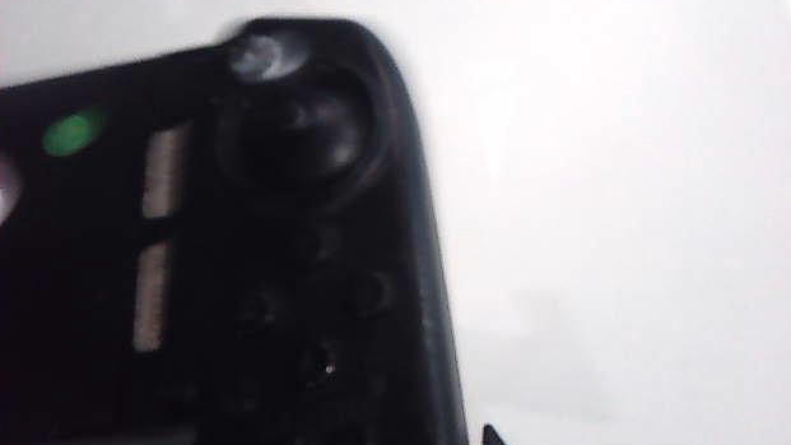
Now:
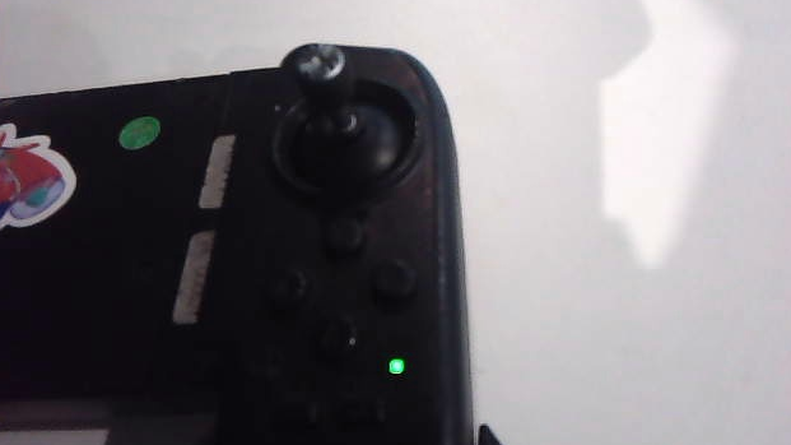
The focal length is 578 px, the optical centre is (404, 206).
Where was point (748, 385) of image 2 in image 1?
out of view
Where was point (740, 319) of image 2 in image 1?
out of view
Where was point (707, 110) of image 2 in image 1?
out of view
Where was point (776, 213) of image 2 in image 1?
out of view
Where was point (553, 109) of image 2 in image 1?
out of view
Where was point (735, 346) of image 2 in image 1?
out of view
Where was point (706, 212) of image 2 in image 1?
out of view
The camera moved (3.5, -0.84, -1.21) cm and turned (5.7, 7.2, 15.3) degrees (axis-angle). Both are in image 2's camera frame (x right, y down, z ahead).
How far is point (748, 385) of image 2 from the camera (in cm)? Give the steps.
In image 1: out of view, so can't triangulate
Estimated depth: about 12.1 cm
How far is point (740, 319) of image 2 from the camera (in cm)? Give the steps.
In image 1: out of view, so can't triangulate
Estimated depth: about 12.7 cm
